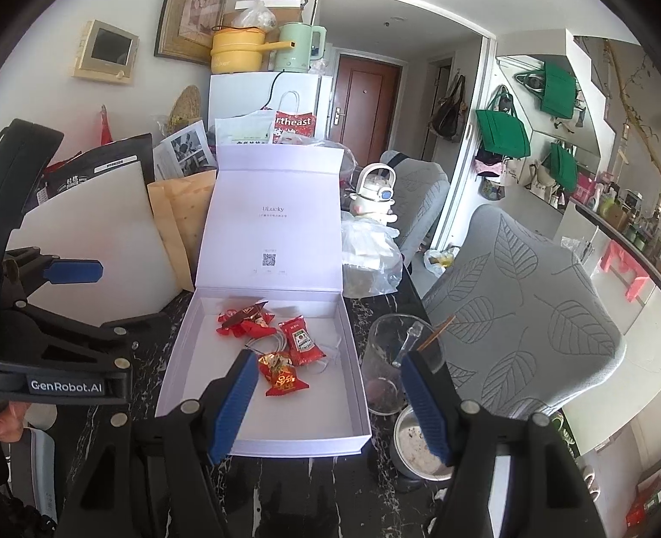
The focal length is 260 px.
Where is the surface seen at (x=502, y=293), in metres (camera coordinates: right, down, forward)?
(0.335, 0.044, 0.432)

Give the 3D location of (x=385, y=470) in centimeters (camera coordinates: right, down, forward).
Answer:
(6.4, 22.8, 23.0)

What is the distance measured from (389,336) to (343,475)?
0.173 meters

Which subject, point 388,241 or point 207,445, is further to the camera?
point 388,241

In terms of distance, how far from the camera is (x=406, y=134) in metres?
3.177

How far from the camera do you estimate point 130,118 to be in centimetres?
50.9

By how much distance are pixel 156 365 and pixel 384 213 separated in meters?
0.548

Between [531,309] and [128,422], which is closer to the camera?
[128,422]

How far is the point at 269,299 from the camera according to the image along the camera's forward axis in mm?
385

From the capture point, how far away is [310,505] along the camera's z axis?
0.189 metres

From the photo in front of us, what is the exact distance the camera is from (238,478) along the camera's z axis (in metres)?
0.202

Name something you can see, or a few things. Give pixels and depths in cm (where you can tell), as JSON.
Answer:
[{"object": "ketchup packet", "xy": [302, 340], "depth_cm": 33.9}, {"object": "metal cup", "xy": [421, 446]}, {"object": "glass beaker", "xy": [385, 360]}, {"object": "white box", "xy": [329, 401], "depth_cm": 29.9}]

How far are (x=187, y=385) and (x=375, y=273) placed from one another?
1.066 ft

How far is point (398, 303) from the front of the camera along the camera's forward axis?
1.588 ft

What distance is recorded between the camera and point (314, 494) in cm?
20.1

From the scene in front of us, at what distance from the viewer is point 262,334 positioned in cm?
34.5

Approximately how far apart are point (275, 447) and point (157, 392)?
18.3 centimetres

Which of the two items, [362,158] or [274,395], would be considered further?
[362,158]
